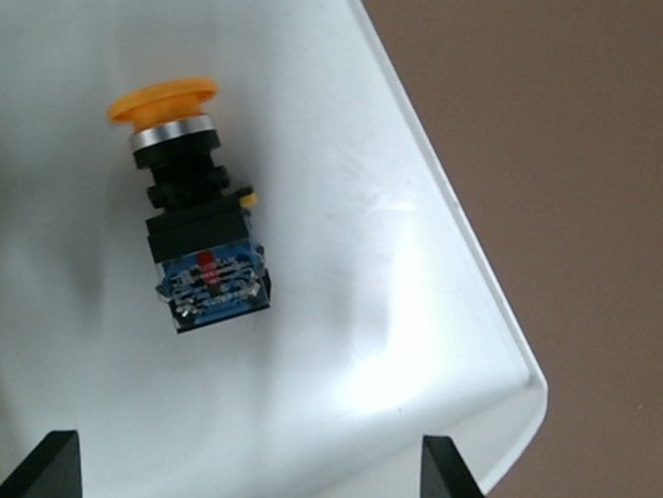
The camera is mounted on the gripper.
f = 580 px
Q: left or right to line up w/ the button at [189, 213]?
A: left
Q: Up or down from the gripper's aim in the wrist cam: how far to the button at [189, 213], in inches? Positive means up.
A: +2.5
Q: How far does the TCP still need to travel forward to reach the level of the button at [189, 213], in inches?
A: 1.4
